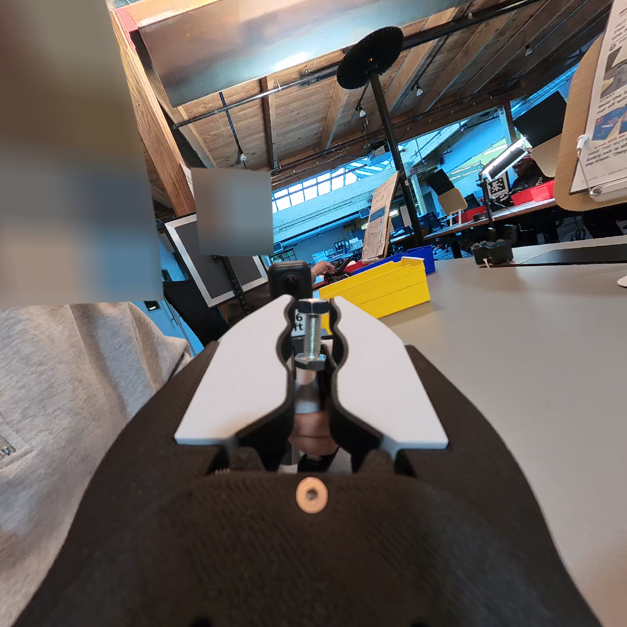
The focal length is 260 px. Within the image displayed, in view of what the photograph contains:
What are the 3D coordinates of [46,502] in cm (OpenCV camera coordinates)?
(-19.5, 13.8, 19.2)

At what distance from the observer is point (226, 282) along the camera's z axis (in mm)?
895

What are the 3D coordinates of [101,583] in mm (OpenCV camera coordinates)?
(-32, 41, 40)

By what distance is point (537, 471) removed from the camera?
0.183 meters

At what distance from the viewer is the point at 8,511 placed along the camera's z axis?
17.2cm

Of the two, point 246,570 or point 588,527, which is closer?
point 246,570

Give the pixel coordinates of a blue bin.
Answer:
(420, 254)

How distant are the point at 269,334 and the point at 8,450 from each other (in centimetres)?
22.9

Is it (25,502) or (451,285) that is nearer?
(25,502)

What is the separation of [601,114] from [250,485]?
0.576 m

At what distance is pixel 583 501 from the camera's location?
0.157 meters

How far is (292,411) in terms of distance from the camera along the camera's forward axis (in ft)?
0.257

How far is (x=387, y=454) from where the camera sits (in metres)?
0.062

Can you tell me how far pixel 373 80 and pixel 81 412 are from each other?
6.902 ft

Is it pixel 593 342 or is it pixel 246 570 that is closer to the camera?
pixel 246 570

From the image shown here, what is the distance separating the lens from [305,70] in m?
3.538

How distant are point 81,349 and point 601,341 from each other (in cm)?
54.3

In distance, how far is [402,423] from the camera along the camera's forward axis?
0.226 ft

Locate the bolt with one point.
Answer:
(313, 334)
